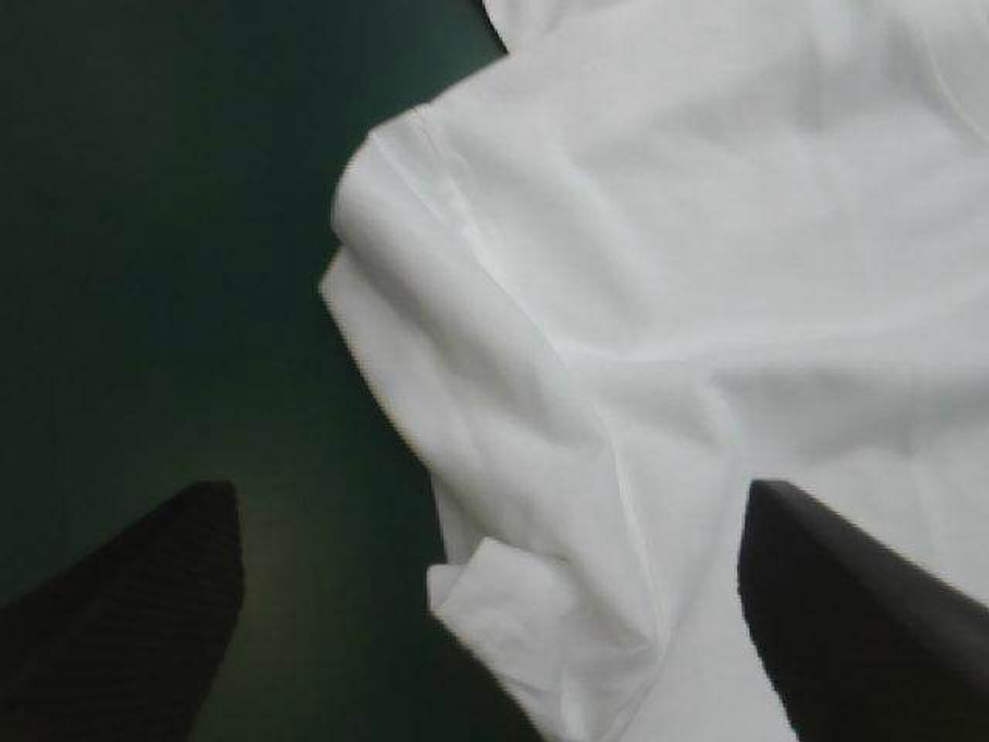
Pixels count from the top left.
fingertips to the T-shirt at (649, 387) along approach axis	12.9 centimeters
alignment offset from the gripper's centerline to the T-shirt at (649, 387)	right 5.3 centimeters, then down 3.5 centimeters
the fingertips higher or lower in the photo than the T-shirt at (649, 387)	lower
